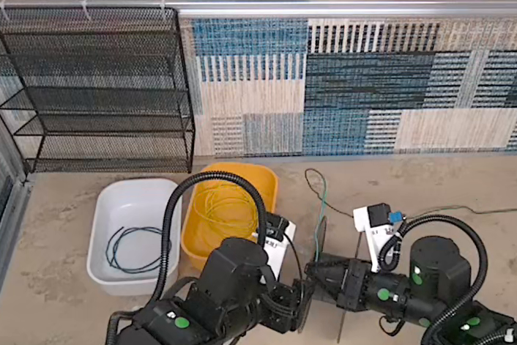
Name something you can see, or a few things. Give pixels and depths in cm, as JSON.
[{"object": "black wire shelf rack", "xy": [81, 88], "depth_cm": 112.3}]
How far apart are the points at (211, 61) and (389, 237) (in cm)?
55.2
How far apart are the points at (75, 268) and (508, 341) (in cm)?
77.4
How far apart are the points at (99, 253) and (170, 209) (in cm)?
44.3
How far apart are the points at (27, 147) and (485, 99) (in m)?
1.00
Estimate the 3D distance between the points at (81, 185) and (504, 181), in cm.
92.2
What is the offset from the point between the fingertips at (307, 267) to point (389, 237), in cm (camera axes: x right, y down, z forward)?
10.6, -4.6, -5.7
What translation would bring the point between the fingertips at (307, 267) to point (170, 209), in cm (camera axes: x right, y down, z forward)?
-17.0, -8.3, -15.9
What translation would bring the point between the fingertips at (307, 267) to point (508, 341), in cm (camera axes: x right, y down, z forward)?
20.4, 6.1, -20.1
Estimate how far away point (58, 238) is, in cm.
111.8
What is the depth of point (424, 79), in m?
1.15
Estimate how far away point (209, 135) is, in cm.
122.8
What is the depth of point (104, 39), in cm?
104.6
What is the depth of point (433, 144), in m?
1.27
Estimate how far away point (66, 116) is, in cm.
116.2
